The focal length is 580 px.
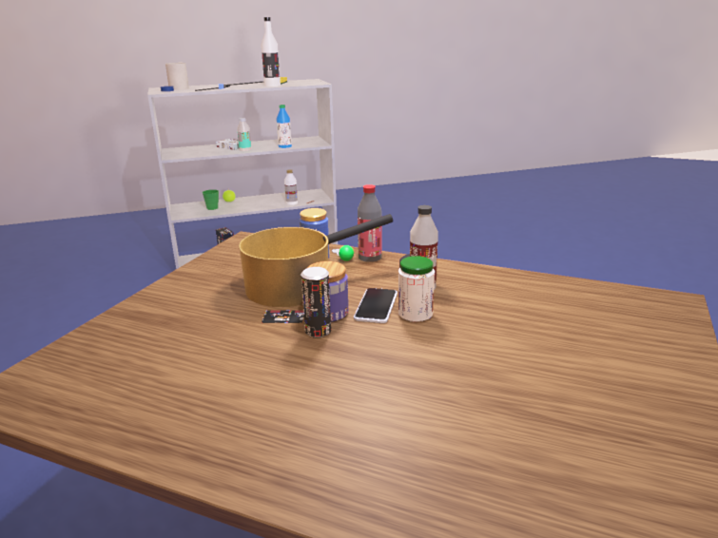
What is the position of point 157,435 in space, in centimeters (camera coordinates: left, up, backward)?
(30.9, -25.6, -88.4)

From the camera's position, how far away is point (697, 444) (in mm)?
843

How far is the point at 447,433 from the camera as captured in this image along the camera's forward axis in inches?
34.45

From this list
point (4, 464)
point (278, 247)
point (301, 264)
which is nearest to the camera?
point (301, 264)

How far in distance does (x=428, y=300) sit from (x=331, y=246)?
18.99 inches

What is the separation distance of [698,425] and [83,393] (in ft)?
3.28

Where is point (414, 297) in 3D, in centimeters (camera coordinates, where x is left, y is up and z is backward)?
(-11.1, -5.6, -116.0)

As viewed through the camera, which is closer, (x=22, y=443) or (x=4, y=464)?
(x=22, y=443)

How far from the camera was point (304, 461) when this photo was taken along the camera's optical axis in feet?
2.71

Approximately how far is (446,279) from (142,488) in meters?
0.81

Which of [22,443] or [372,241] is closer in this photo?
[22,443]

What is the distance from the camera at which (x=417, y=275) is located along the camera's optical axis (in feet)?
3.75

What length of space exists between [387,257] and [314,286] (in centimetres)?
45.3

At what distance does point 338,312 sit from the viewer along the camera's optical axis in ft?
3.90

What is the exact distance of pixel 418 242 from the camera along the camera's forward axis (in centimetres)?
127.1

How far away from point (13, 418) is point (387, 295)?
0.74 metres

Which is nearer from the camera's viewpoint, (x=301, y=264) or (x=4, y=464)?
(x=301, y=264)

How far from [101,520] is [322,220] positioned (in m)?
0.98

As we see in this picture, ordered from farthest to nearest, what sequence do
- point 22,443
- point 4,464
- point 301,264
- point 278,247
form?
point 4,464, point 278,247, point 301,264, point 22,443

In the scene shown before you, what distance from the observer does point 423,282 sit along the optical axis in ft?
3.77

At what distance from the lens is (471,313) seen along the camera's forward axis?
48.08 inches

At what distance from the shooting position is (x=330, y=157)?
2.94 m

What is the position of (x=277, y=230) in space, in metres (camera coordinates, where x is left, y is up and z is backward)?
(0.197, 0.093, -1.392)
